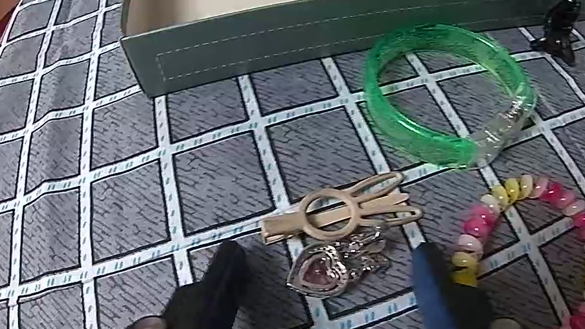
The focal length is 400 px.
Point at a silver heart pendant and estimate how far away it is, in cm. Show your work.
Position in the image: (324, 269)
Edge pixels: (332, 243), (346, 290)
Size in pixels = √((346 - 332)² + (290 - 243)²) = 49 px
True size ≈ 1.6 cm
Depth = focal length × true size / size in pixels = 400 × 1.6 / 49 = 13.1 cm
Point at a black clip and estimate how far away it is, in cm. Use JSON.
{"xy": [560, 25], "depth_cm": 17.9}
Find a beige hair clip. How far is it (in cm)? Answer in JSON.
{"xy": [337, 214], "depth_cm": 13.4}
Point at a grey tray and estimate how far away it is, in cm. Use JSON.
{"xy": [362, 28], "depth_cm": 17.3}
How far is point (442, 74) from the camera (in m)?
0.18
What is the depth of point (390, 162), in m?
0.15
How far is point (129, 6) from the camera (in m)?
0.16
